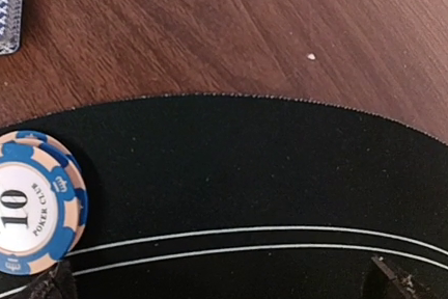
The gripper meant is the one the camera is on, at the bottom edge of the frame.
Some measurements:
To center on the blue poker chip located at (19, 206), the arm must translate left.
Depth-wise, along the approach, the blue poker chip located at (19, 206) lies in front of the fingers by 0.6 centimeters.
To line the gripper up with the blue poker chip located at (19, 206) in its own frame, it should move 5.9 centimeters to the left and 2.3 centimeters up.
